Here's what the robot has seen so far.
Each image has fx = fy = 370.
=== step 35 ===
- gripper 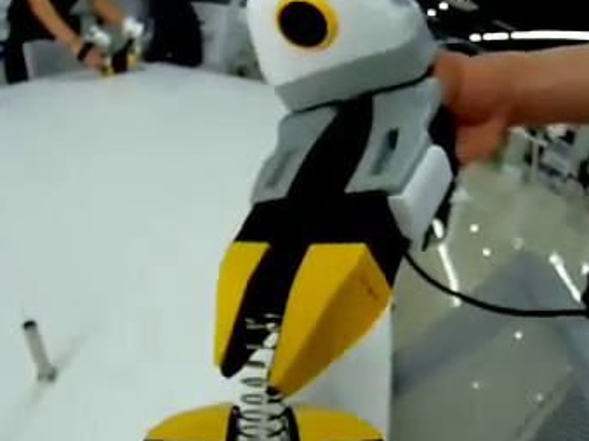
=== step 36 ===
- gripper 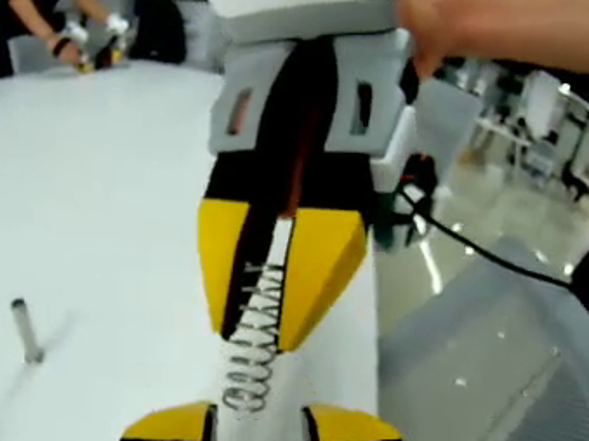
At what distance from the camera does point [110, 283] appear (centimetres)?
The camera is 30.6 cm from point [110, 283].
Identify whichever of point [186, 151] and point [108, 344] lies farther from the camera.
Point [186, 151] is farther.
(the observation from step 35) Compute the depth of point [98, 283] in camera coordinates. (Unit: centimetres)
I'd estimate 31.5 cm.
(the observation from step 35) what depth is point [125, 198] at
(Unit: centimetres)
I'd estimate 46.1 cm.
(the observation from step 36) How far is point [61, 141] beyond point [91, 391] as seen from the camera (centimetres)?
34.1 cm behind.
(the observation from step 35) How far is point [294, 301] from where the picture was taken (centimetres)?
10.9 cm.
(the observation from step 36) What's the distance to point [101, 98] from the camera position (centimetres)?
It's roughly 84.3 cm from the lens.
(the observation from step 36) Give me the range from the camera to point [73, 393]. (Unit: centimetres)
The depth is 20.1 cm.
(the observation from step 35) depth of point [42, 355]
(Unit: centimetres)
Maybe 19.8 cm.
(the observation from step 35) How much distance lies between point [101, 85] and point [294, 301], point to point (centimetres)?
Looks like 119.5 cm.
